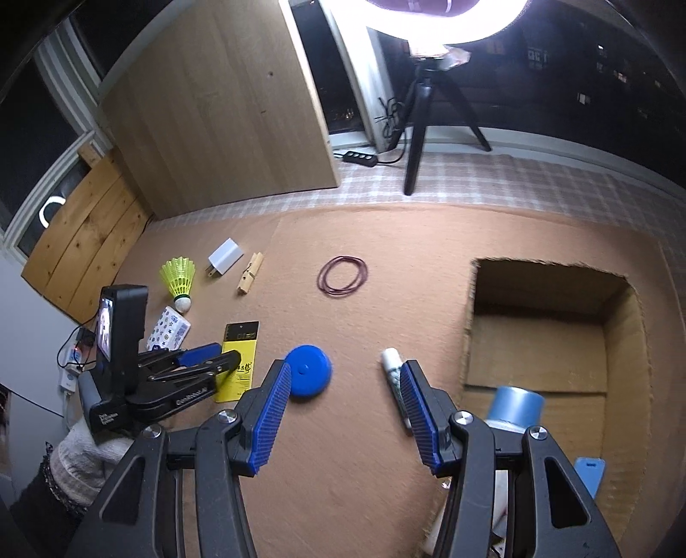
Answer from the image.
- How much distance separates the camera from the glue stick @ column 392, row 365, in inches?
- 8.5 in
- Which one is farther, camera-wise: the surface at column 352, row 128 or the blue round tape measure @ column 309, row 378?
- The surface at column 352, row 128
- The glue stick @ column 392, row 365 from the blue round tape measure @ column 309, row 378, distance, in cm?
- 7.7 cm
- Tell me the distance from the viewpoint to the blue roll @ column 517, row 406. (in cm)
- 15.4 cm
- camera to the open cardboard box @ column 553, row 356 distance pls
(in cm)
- 17.8 cm
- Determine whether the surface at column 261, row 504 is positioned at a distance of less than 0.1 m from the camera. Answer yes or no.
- No
